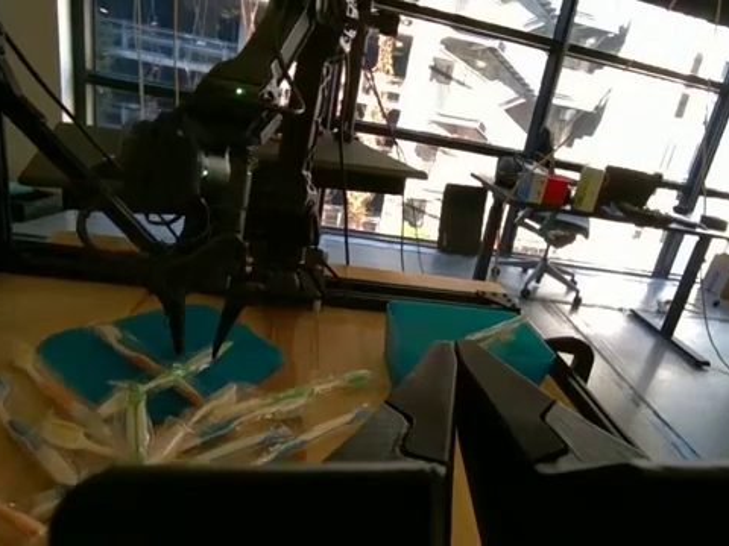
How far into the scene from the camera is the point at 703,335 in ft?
10.04

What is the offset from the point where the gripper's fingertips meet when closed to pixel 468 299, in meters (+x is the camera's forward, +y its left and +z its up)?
(0.700, -0.152, -0.026)

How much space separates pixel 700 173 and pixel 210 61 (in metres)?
3.76

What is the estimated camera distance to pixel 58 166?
2.095ft

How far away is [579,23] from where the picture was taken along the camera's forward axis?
3276mm

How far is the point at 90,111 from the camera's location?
11.354 feet

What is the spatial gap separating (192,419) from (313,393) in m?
0.13

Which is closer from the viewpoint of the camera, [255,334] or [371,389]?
[371,389]

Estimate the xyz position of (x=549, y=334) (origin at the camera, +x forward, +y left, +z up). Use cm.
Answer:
(278.2, -107.8, -36.0)

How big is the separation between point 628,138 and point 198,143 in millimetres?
3920

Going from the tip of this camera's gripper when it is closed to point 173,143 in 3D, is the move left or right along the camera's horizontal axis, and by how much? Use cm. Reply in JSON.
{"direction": "left", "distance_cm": 17.4}

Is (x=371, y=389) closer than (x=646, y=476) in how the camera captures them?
No

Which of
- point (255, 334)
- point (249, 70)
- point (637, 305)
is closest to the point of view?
point (249, 70)

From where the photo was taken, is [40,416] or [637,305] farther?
[637,305]

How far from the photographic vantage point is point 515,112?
11.364 feet

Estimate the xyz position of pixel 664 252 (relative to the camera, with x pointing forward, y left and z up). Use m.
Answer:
(3.787, -2.450, 0.166)

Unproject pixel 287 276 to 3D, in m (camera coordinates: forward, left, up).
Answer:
(0.728, 0.109, -0.006)

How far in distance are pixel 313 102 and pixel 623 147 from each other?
11.986 ft

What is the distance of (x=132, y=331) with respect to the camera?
0.58 metres

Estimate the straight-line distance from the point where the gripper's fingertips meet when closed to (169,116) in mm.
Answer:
389

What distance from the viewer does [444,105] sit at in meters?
3.43

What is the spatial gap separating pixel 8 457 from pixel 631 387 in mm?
2545

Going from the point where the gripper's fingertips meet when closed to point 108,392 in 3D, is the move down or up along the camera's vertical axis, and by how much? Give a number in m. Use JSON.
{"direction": "down", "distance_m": 0.092}

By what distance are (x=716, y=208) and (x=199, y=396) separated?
4616 millimetres

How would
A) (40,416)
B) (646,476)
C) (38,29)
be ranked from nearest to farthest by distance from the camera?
1. (646,476)
2. (40,416)
3. (38,29)

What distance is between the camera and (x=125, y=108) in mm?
3460

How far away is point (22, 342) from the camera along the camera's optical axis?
0.53 m
